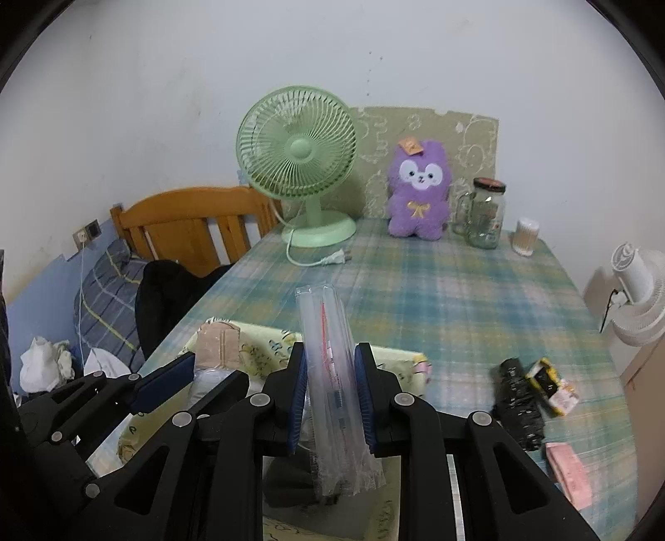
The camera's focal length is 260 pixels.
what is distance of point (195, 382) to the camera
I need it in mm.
133 millimetres
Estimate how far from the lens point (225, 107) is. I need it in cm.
54.1 centimetres
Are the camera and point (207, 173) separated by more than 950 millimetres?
No
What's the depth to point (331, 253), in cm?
50.8 centimetres
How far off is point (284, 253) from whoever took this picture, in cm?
52.4 centimetres
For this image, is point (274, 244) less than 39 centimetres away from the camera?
No
